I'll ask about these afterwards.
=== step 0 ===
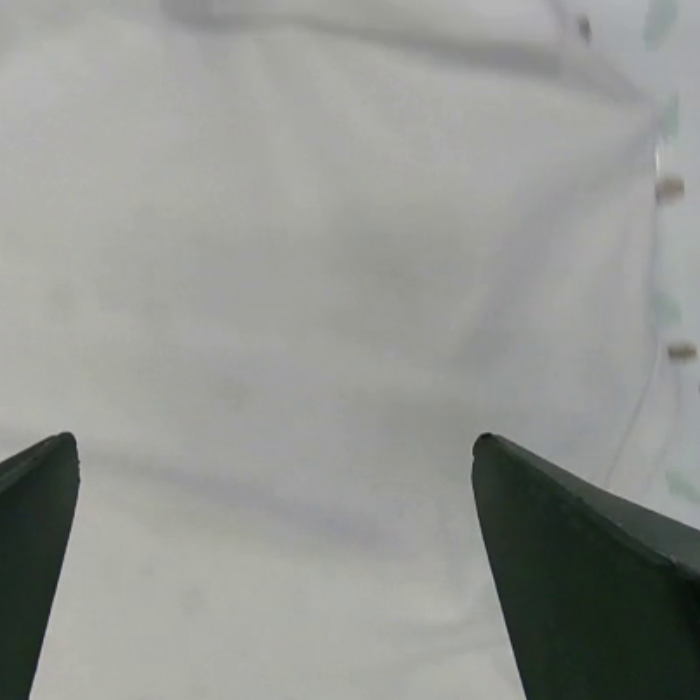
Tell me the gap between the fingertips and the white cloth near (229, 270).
Something like 129 mm.
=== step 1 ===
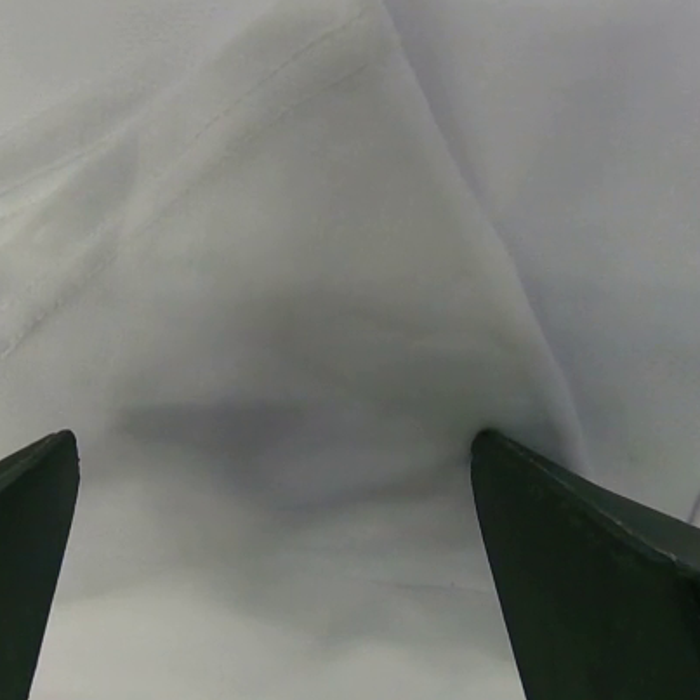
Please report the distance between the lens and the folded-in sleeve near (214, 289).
Close to 148 mm.
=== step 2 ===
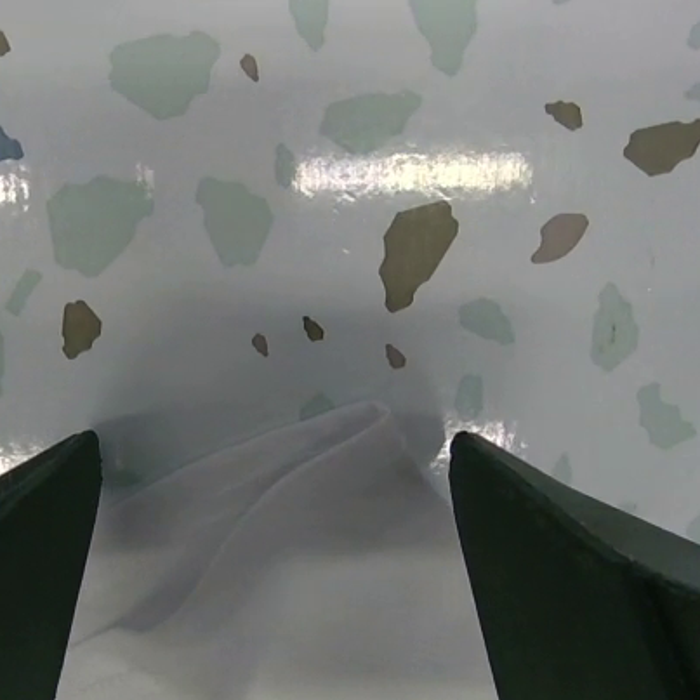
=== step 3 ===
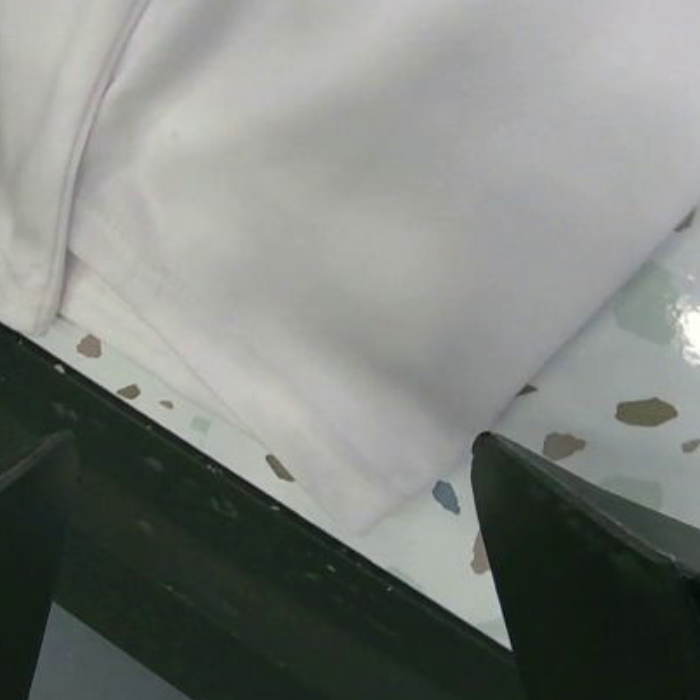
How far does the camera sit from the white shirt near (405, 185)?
173 mm from the camera.
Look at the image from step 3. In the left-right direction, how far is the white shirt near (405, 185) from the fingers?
Roughly 33 mm right.
